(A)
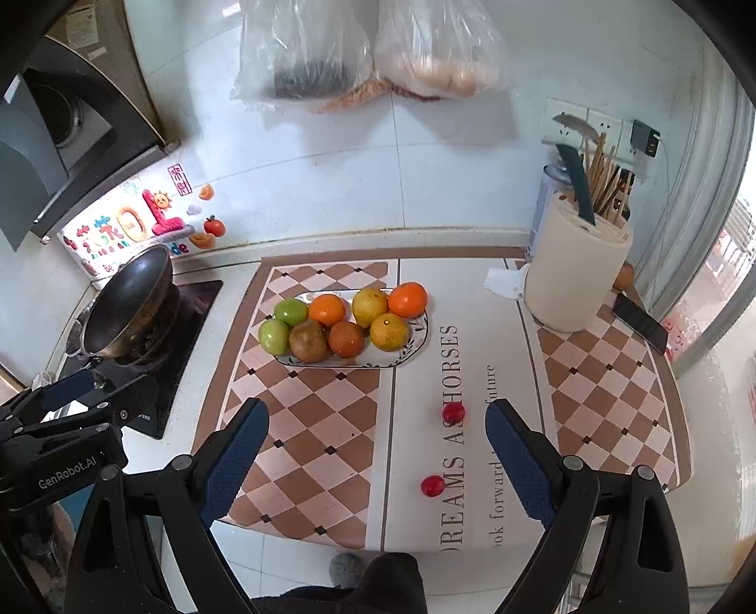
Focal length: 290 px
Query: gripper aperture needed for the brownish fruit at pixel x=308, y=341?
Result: 5.6 centimetres.
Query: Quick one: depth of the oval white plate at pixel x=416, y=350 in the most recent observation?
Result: 43.2 centimetres.
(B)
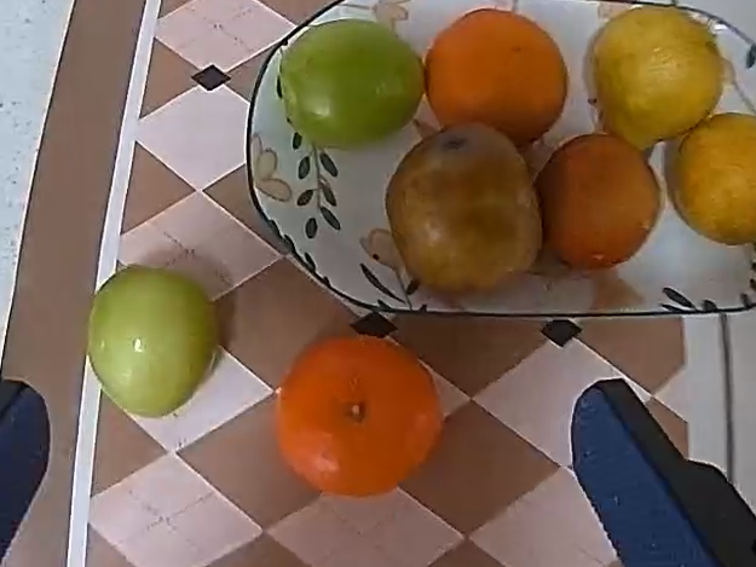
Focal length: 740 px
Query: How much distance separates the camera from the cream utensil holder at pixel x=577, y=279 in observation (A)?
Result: 35.7 centimetres.
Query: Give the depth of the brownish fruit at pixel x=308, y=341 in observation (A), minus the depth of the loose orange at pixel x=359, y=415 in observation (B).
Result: 17.0 centimetres.
